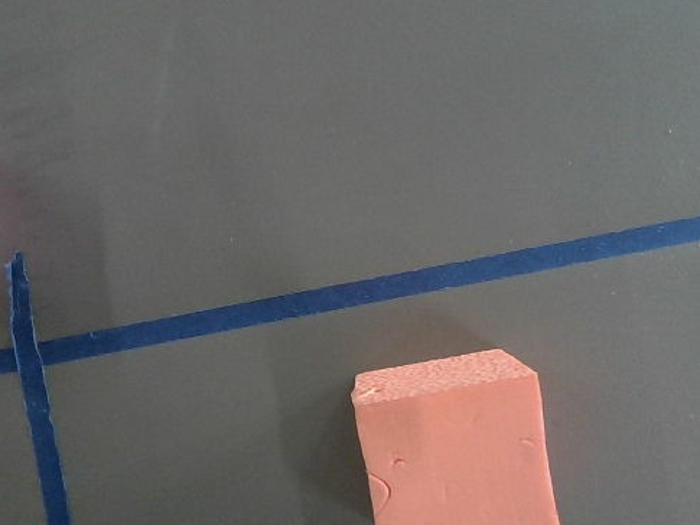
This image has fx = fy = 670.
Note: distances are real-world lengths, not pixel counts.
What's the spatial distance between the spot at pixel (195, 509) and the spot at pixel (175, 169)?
135 mm
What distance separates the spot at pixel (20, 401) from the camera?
272 mm
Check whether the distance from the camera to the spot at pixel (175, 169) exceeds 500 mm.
no
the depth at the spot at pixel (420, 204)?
268 mm
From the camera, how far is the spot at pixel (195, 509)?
270 mm
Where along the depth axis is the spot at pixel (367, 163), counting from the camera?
269 mm
